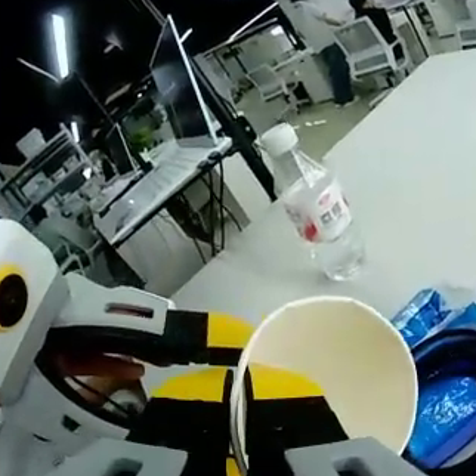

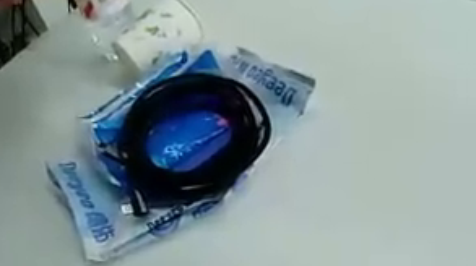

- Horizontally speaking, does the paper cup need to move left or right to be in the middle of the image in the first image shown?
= left
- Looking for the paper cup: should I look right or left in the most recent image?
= left
